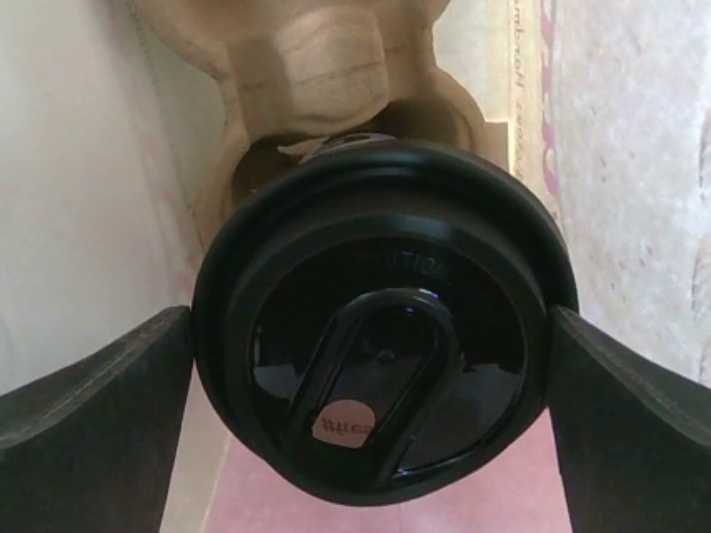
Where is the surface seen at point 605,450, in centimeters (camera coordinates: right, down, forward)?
(4.2, 3.1, 10.9)

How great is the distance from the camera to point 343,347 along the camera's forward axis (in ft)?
0.447

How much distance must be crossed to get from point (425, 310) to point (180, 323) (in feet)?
0.167

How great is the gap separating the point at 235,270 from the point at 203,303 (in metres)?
0.010

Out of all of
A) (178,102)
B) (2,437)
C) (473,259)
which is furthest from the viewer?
(178,102)

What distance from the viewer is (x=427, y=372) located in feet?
0.457

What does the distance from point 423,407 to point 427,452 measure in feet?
0.049

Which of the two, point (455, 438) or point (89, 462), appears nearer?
point (89, 462)

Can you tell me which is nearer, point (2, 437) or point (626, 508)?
point (2, 437)

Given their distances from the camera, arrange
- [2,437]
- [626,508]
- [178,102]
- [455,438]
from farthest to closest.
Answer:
1. [178,102]
2. [455,438]
3. [626,508]
4. [2,437]

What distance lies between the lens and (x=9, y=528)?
0.076 meters

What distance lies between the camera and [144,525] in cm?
11.8

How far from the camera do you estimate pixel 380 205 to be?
0.128 metres

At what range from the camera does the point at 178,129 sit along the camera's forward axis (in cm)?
23.3

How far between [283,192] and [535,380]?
0.220 feet

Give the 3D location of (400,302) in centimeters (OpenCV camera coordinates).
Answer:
(0.9, 0.7, 13.1)

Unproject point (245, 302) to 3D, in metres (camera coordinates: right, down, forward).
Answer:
(-0.022, 0.007, 0.131)

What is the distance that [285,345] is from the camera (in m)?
0.138

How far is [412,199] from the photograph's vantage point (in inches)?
5.16

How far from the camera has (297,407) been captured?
0.142 meters

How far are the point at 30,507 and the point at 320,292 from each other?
0.066 m

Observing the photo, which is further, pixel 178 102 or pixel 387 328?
pixel 178 102
